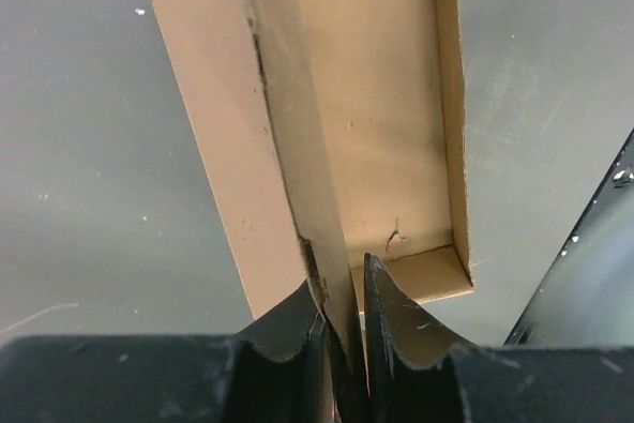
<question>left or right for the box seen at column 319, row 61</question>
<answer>Left!</answer>
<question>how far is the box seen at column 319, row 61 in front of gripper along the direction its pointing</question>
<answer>Close to 8.6 inches.</answer>
